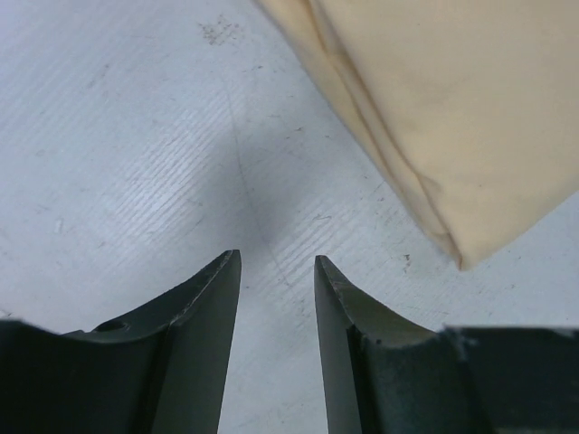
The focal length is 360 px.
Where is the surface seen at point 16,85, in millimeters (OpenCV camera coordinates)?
(-137, -68, 177)

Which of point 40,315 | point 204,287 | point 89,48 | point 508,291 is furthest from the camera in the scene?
point 508,291

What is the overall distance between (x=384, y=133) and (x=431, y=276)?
0.100 meters

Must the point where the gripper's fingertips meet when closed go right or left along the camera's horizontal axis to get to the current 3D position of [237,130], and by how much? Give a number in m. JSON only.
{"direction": "left", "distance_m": 0.023}

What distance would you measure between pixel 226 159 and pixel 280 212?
4.3 centimetres

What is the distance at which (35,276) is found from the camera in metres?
0.195

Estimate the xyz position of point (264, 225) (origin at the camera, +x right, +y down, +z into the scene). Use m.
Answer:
(-0.013, 0.003, 0.209)

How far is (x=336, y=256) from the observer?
0.219 m

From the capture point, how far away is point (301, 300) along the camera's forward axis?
221mm

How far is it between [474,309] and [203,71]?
0.749 feet

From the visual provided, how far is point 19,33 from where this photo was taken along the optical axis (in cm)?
17.3

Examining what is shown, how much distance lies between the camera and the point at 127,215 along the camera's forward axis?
0.197 metres

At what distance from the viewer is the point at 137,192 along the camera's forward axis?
0.195 metres

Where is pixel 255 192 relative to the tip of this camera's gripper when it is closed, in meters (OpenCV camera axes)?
(-0.013, -0.034, 0.055)

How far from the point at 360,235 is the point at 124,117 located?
14.9 cm

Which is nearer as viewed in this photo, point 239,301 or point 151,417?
point 151,417

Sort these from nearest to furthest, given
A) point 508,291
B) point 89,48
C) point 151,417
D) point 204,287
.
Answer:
1. point 151,417
2. point 204,287
3. point 89,48
4. point 508,291

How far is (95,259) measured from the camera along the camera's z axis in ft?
0.651

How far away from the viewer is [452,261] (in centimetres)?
23.1

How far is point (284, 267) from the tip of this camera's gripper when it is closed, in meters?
0.067

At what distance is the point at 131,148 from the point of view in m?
0.191

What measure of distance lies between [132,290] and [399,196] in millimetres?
166

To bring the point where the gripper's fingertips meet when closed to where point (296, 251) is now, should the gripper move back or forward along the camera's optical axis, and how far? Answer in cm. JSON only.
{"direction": "forward", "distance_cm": 6.6}

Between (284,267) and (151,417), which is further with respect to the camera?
(284,267)

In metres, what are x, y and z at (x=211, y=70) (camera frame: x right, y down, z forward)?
(-0.041, -0.081, 0.189)

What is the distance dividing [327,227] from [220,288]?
4.45 inches
